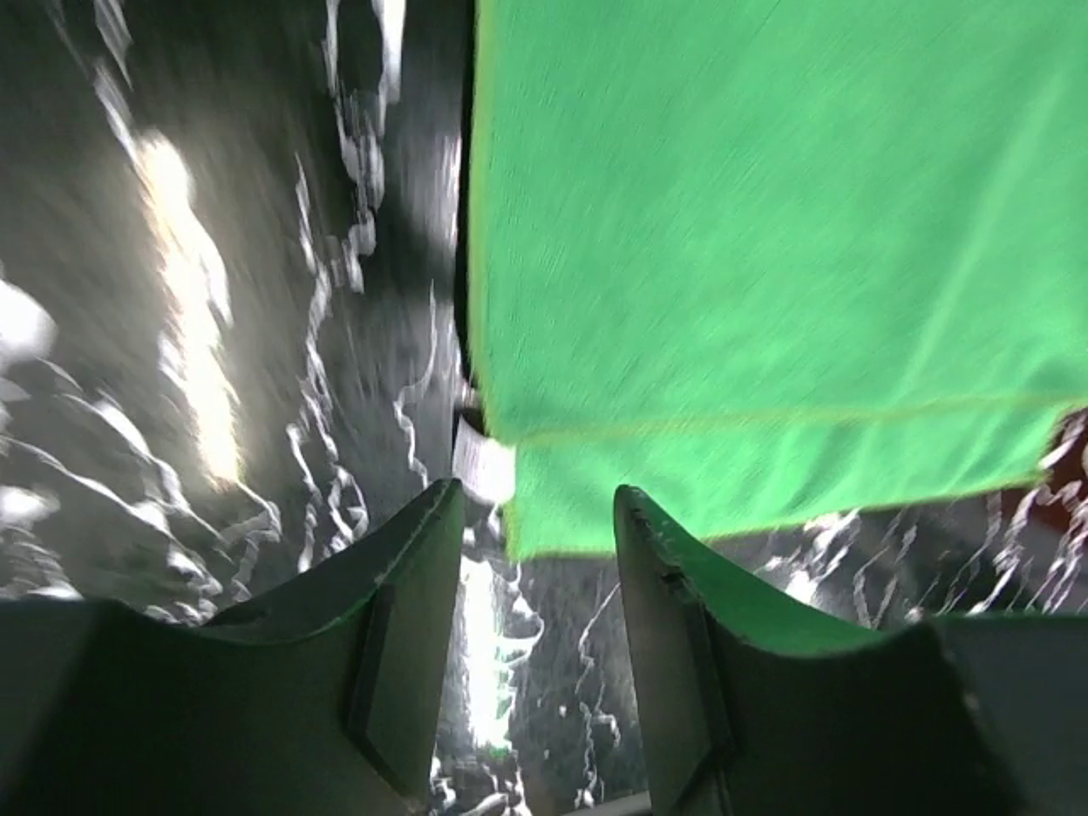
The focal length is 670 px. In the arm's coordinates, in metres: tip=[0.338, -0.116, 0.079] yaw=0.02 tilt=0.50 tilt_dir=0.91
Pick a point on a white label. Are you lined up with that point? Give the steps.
White label: at (481, 459)
Going straight down, the gripper lands at: (460, 365)
Error right in the image ≈ 0.005 m
Error up in the image ≈ -0.034 m
Image right, in the arm's axes = (cos(yaw), sin(yaw)) = (cos(0.02), sin(0.02)) = (1.000, 0.020)
Image up, in the arm's axes = (-sin(yaw), cos(yaw)) = (-0.020, 1.000)
Move = error right * image right + error up * image up = 0.005 * (1.000, 0.020) + (-0.034) * (-0.020, 1.000) = (0.006, -0.034) m
Goal = tip + move = (0.338, -0.116) + (0.006, -0.034) = (0.344, -0.150) m
Distance to move = sqrt(0.006^2 + (-0.034)^2) = 0.035 m
Lined up (within 0.02 m)? 0.035 >= 0.02, so no
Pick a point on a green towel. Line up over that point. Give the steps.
Green towel: at (779, 230)
Going straight down, the gripper lands at: (460, 365)
Error right in the image ≈ 0.107 m
Error up in the image ≈ 0.041 m
Image right, in the arm's axes = (cos(yaw), sin(yaw)) = (cos(0.02), sin(0.02)) = (1.000, 0.020)
Image up, in the arm's axes = (-sin(yaw), cos(yaw)) = (-0.020, 1.000)
Move = error right * image right + error up * image up = 0.107 * (1.000, 0.020) + 0.041 * (-0.020, 1.000) = (0.106, 0.043) m
Goal = tip + move = (0.338, -0.116) + (0.106, 0.043) = (0.444, -0.073) m
Distance to move = sqrt(0.106^2 + 0.043^2) = 0.114 m
Lined up already (within 0.02 m)? 0.114 >= 0.02, so no
